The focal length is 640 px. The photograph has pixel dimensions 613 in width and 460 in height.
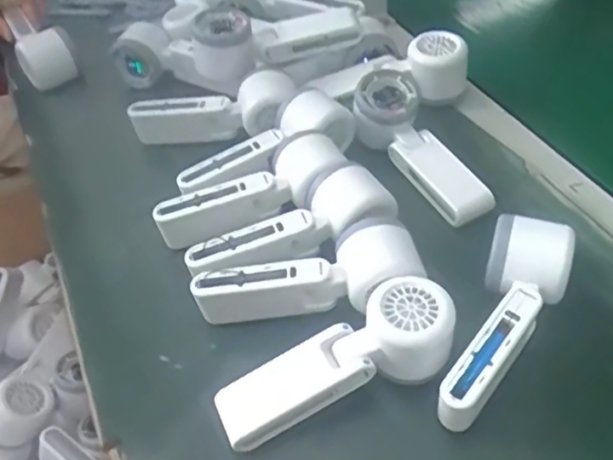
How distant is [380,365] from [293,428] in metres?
0.07

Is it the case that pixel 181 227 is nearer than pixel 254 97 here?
Yes

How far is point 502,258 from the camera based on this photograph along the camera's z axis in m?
0.45

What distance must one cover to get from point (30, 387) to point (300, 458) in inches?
13.94

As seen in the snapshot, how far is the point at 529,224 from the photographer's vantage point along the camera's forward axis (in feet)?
1.48

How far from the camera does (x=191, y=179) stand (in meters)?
0.55

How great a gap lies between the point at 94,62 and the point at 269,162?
0.25 meters

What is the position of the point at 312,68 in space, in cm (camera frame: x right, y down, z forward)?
(0.6, -16.8, 66.5)

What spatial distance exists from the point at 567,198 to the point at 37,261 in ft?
2.00

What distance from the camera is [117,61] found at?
0.68 metres

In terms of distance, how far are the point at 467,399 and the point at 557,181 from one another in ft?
0.81

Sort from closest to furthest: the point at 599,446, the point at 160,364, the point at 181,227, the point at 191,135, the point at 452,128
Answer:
the point at 599,446
the point at 160,364
the point at 181,227
the point at 452,128
the point at 191,135

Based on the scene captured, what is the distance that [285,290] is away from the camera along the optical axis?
460 mm

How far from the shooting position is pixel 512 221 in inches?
17.91

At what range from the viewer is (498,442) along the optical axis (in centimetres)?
40.8

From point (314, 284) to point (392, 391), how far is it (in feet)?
0.30

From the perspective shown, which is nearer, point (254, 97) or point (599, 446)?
point (599, 446)

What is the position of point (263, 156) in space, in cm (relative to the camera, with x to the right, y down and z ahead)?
(-3.7, -6.4, 55.7)

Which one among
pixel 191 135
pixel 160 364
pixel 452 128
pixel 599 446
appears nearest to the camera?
pixel 599 446

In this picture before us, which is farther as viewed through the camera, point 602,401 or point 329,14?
point 329,14

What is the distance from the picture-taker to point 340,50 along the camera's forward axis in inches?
25.67

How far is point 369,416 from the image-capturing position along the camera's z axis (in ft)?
1.37

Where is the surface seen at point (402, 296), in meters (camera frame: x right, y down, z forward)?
(0.063, 0.044, 0.424)
